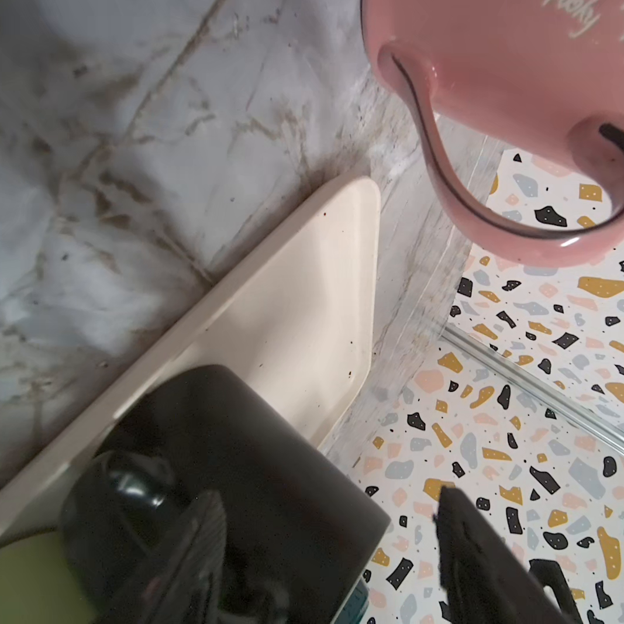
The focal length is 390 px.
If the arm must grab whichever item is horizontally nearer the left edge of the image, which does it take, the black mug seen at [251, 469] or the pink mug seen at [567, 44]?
the black mug
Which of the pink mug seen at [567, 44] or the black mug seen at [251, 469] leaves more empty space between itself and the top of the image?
the black mug
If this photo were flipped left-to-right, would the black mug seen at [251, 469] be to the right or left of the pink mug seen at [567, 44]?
right
